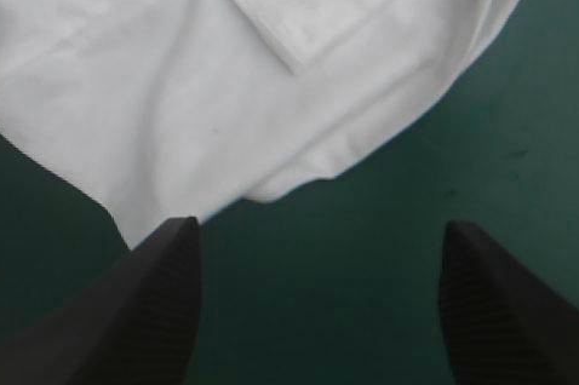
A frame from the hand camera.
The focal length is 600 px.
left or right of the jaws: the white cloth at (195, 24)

left

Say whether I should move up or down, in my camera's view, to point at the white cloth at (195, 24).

up

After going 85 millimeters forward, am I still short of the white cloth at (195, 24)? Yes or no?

yes

